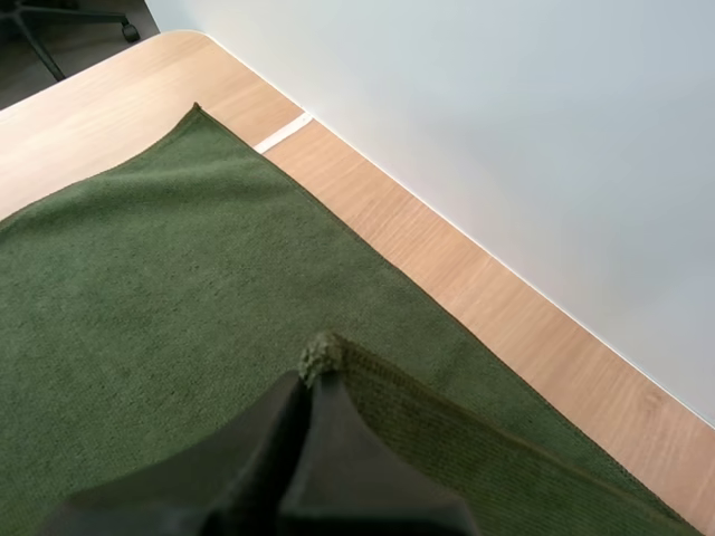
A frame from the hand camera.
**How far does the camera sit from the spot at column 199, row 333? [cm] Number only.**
29

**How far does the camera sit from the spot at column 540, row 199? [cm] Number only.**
24

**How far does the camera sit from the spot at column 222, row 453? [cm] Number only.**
7

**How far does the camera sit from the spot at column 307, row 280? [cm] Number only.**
30

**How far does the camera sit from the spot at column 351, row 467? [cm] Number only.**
6

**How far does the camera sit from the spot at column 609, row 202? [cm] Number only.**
20

